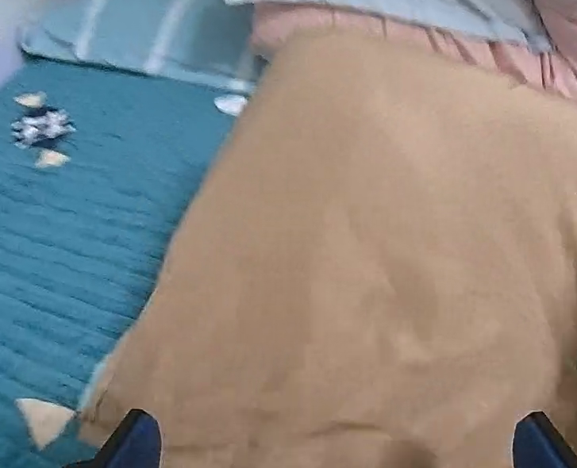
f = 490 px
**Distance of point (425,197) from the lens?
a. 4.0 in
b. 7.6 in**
b

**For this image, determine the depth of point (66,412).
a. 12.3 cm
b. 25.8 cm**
b

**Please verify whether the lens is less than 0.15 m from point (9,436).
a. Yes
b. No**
b

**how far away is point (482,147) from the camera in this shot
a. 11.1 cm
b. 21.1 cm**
b

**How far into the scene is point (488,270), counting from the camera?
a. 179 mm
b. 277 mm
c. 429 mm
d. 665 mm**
a

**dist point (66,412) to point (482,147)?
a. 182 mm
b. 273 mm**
b

